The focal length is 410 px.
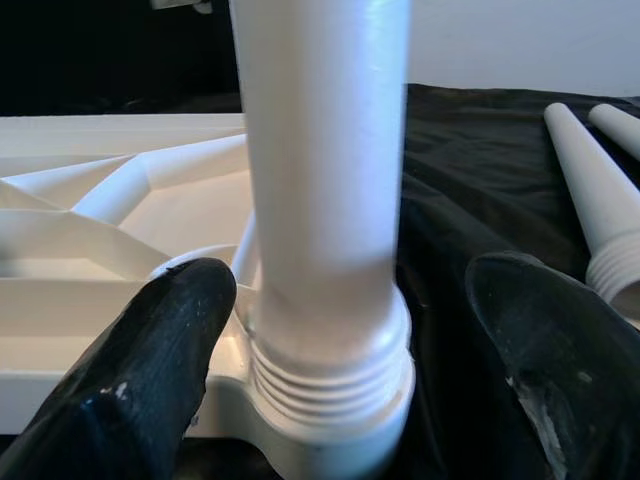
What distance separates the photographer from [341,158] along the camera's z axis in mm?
76

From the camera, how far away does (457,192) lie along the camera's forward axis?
0.931 ft

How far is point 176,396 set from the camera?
7.0 cm

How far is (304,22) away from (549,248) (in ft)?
0.63

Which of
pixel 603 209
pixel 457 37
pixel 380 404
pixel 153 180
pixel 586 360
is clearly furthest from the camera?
pixel 457 37

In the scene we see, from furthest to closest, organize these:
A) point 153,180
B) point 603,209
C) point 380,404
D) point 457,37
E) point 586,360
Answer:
point 457,37
point 153,180
point 603,209
point 380,404
point 586,360

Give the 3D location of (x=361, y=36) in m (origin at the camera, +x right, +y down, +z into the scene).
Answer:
(0.007, -0.033, 0.068)

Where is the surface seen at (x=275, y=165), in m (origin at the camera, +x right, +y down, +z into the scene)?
(-0.009, -0.013, 0.080)

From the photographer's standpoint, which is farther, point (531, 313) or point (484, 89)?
point (484, 89)

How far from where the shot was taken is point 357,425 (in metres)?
0.10

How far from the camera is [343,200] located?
8.0 centimetres

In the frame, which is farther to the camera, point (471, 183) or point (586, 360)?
point (471, 183)

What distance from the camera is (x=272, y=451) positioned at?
107 millimetres

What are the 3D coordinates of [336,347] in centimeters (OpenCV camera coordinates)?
(0.4, 2.6, 9.5)

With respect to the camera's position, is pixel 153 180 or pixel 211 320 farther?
pixel 153 180

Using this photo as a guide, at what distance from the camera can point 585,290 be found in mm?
73

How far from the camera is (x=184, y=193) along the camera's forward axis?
0.29 metres

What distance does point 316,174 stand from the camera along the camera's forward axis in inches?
3.07

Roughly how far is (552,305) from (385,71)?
0.167 feet

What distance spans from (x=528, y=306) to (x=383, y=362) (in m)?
0.04

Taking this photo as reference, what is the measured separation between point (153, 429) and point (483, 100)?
0.58 m

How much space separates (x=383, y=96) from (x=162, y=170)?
25.5 cm
